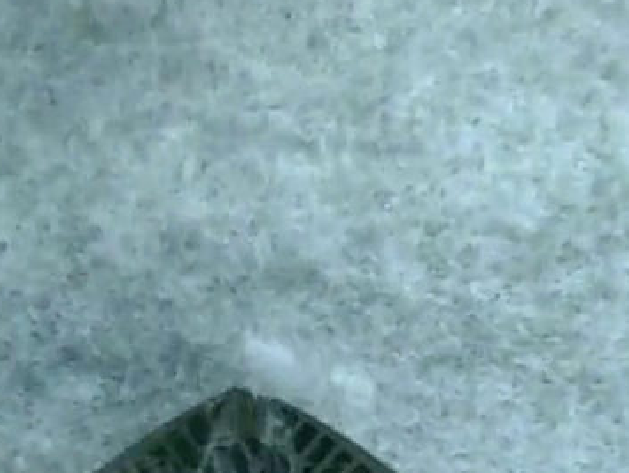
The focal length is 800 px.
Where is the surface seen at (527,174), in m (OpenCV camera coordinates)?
(0.038, -0.011, 0.142)

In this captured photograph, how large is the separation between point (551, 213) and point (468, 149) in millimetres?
18

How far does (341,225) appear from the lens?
0.456ft

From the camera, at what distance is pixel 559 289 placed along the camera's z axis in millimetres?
138

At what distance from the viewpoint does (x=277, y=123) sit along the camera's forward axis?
142 mm

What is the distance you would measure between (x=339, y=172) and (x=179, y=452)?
2.24 inches

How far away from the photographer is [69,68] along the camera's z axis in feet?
0.47

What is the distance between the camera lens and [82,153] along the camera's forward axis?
14.0cm

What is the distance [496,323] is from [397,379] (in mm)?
20

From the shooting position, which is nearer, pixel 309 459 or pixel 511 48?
pixel 309 459

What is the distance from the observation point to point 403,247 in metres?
0.14

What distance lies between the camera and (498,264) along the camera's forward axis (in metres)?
0.14

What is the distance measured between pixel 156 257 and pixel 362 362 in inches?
1.55

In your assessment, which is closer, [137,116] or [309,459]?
[309,459]

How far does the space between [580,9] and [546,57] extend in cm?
1.1

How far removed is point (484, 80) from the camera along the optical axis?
0.14 metres

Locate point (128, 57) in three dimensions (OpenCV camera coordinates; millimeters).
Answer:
(-33, -32, 143)

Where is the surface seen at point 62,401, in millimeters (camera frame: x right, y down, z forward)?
(-42, 27, 132)

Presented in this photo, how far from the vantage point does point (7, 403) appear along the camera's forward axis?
13.1 centimetres

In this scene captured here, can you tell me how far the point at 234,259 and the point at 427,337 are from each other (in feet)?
0.12

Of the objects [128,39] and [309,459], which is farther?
[128,39]
